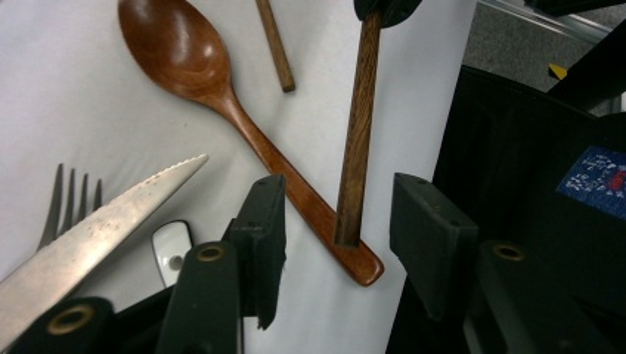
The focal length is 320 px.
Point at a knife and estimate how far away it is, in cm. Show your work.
Pixel: (45, 279)
Endpoints: (78, 224), (105, 255)
Span in the image = √((105 − 78)² + (255 − 224)²) = 41 px
Physical span ≈ 1.6 cm
Depth = focal length × physical span / span in the image = 320 × 1.6 / 41 = 12.5 cm
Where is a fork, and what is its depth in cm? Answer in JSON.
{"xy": [55, 210], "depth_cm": 14.2}
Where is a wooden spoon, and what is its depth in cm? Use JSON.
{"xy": [174, 43], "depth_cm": 15.3}
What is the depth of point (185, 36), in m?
0.15
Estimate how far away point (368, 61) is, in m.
0.12
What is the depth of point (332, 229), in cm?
15.2
